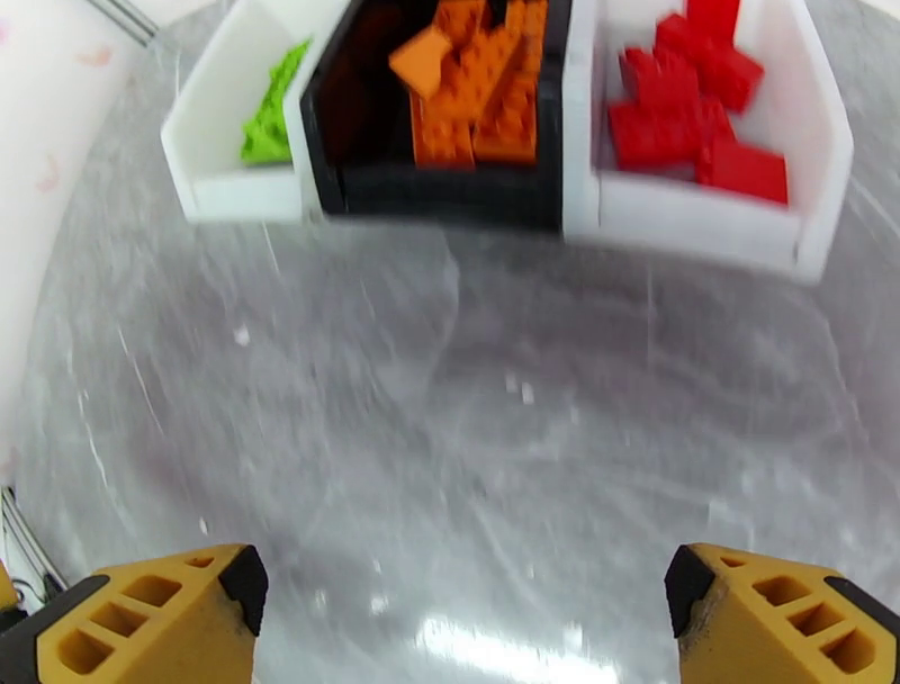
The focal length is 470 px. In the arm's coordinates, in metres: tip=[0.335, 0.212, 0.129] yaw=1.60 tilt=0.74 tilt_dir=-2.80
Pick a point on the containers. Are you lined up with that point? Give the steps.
Containers: pixel (439, 192)
Where the gripper would land if lowered vertically: (541, 508)
Offset right in the image ~ -0.034 m
Offset up in the image ~ 0.138 m
Image right, in the arm's axes = (cos(yaw), sin(yaw)) = (cos(1.60), sin(1.60)) = (-0.029, 1.000)
Image up, in the arm's axes = (-sin(yaw), cos(yaw)) = (-1.000, -0.029)
Move = offset right * image right + offset up * image up = -0.034 * (-0.029, 1.000) + 0.138 * (-1.000, -0.029) = (-0.137, -0.038) m
Goal = tip + move = (0.335, 0.212) + (-0.137, -0.038) = (0.198, 0.174) m
Distance to move = sqrt((-0.137)**2 + (-0.038)**2) = 0.142 m
Lined up (within 0.02 m)? 0.142 >= 0.02, so no
